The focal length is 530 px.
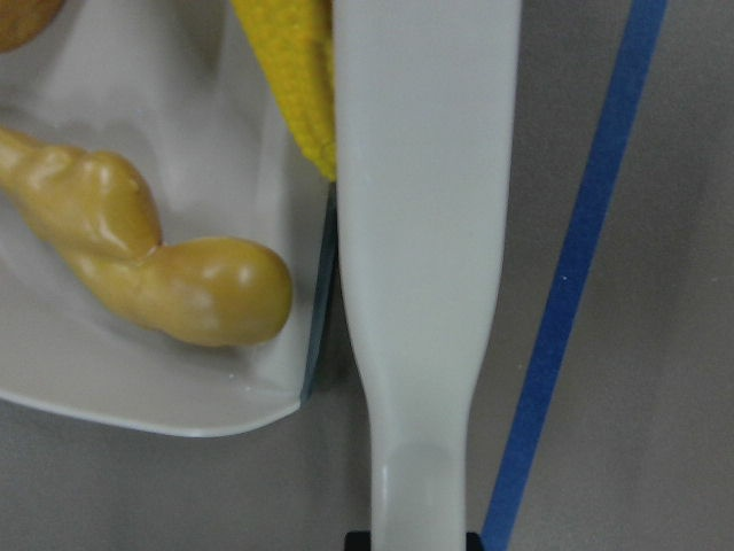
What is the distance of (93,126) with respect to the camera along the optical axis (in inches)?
7.53

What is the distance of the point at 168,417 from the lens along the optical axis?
0.175 m

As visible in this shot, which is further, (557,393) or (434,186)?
(557,393)

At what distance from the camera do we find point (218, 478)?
0.205 metres

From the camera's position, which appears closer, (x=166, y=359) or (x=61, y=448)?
(x=166, y=359)

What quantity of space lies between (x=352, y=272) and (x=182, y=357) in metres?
0.114

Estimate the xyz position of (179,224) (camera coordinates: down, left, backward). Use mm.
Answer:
(-18, 68, -191)

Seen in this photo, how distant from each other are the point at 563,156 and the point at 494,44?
0.265 ft

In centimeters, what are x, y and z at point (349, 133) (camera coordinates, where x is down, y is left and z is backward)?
(-2.7, 0.4, -10.2)

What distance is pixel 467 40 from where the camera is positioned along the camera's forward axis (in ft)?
0.319

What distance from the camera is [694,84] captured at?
0.521 feet

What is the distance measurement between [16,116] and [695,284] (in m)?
0.240

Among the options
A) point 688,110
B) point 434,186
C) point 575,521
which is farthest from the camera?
point 575,521

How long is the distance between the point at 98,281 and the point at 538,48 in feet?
0.519

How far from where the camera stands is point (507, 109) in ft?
0.330

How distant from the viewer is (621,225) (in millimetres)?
168

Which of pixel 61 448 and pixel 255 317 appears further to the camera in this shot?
pixel 61 448

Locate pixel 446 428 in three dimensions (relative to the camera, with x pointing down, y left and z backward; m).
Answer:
(0.033, -0.017, -0.113)

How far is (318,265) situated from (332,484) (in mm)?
83

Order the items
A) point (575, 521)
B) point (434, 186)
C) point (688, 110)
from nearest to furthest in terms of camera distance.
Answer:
point (434, 186), point (688, 110), point (575, 521)

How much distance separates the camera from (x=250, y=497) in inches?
8.03

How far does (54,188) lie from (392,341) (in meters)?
0.124

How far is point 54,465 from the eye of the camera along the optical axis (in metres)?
0.218
